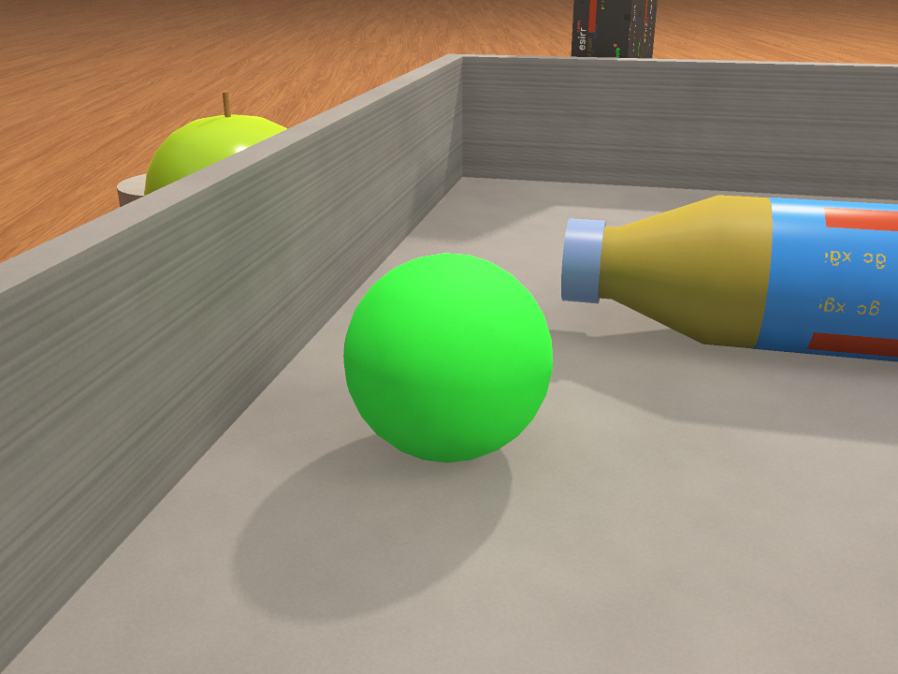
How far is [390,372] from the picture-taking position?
0.705 feet

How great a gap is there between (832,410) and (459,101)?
1.044ft

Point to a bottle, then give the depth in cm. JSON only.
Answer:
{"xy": [750, 273], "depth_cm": 28.1}

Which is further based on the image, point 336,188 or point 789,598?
point 336,188

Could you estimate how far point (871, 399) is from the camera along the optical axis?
27.6 cm

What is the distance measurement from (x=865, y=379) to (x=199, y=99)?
0.718 metres

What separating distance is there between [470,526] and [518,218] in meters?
0.271

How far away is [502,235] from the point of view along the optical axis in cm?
43.4

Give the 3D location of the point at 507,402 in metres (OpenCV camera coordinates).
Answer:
(0.015, 0.016, 0.217)

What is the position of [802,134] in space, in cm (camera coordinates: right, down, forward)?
(19.8, -11.4, 49.0)

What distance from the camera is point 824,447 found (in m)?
0.249

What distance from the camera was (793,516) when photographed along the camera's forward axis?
0.219 m

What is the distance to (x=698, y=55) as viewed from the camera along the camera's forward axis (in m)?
1.179

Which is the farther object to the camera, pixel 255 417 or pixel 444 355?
pixel 255 417

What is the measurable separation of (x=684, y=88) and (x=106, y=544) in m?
0.407

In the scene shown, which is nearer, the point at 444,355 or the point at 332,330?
the point at 444,355

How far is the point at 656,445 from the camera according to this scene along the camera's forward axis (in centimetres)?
25.1

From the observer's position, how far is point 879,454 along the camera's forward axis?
0.246 meters
